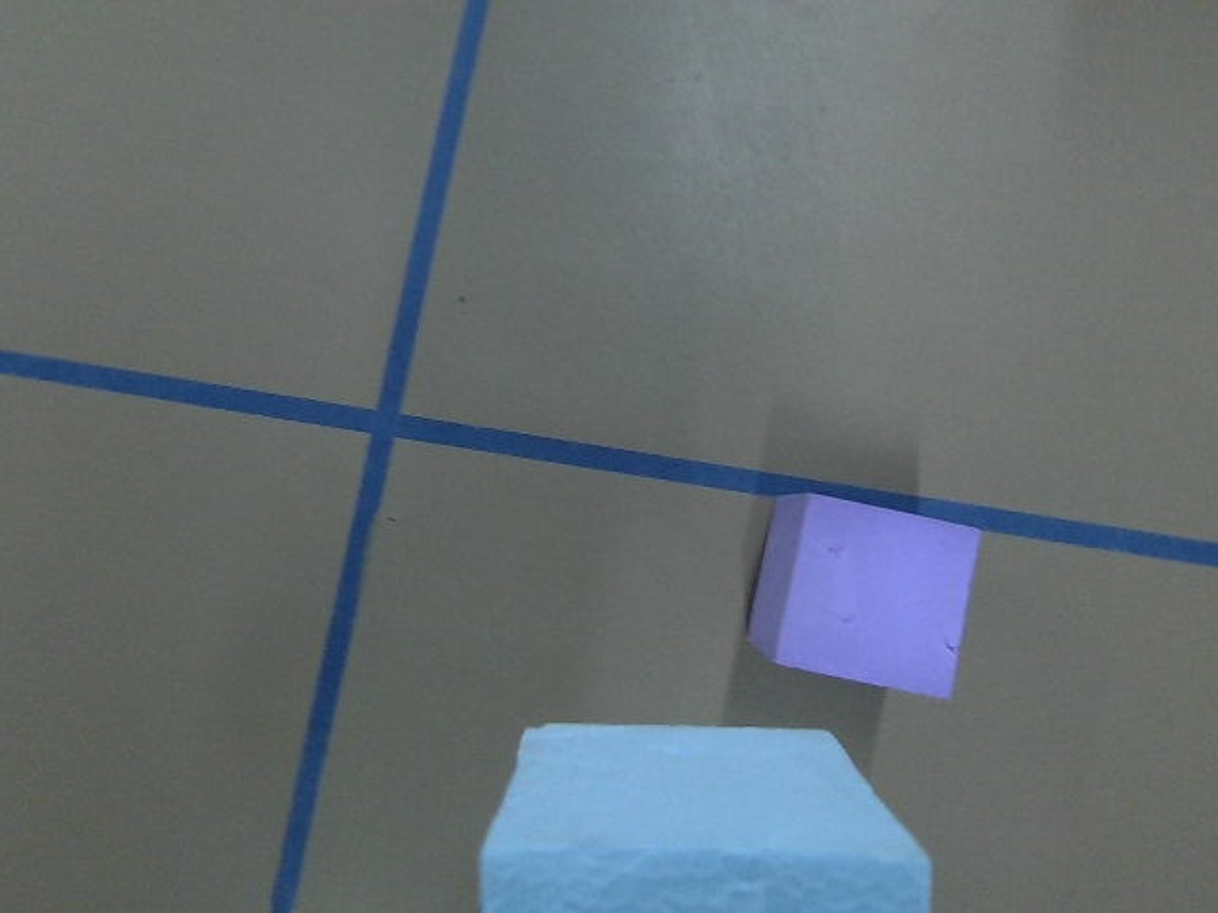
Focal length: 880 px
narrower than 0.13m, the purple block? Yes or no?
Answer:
Yes
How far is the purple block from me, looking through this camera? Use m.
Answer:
~0.302m
